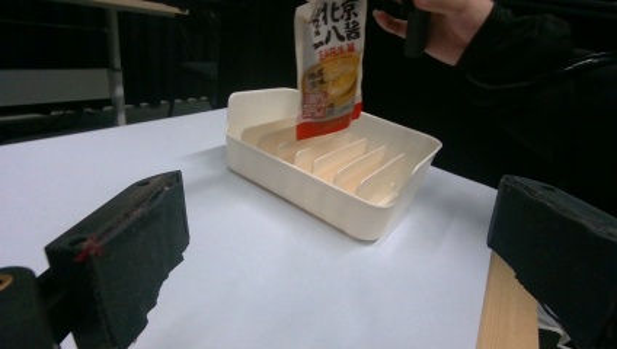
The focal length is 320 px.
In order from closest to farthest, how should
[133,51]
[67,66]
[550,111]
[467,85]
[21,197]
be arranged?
1. [21,197]
2. [550,111]
3. [467,85]
4. [67,66]
5. [133,51]

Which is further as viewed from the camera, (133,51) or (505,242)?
(133,51)

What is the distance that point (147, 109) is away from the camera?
95.53 inches

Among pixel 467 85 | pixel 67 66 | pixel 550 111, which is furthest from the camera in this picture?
pixel 67 66

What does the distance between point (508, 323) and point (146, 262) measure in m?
0.297

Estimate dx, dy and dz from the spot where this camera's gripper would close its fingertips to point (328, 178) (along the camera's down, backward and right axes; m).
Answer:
(-0.004, -0.234, 0.012)

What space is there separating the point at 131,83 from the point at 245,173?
2362 millimetres

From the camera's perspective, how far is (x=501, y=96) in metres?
0.349

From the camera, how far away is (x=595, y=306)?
0.190 ft

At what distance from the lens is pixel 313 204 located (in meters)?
0.331

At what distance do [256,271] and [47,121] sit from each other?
7.438ft

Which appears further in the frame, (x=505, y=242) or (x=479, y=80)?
(x=479, y=80)

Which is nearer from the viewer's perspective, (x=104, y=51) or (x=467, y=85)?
(x=467, y=85)

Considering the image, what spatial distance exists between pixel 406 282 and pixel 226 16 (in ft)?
4.998

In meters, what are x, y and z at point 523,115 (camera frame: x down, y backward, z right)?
(-0.066, -0.349, 0.239)

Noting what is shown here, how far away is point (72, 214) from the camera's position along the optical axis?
27.7 cm

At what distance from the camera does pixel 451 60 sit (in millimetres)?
360

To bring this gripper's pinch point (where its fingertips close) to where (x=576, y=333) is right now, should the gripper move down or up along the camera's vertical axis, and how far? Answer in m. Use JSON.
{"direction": "down", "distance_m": 0.024}

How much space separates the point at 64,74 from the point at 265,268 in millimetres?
1779

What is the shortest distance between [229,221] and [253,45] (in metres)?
1.304

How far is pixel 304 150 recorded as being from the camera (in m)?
0.347

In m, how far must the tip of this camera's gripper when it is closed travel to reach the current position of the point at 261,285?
0.163

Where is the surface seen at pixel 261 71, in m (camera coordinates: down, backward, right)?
(-0.475, -1.457, -0.219)

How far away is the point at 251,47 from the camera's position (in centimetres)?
144.7

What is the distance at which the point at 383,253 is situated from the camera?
312 mm

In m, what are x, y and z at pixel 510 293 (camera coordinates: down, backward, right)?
(0.111, -0.295, 0.190)

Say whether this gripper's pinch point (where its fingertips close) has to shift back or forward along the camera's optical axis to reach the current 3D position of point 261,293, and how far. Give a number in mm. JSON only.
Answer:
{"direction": "forward", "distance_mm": 128}
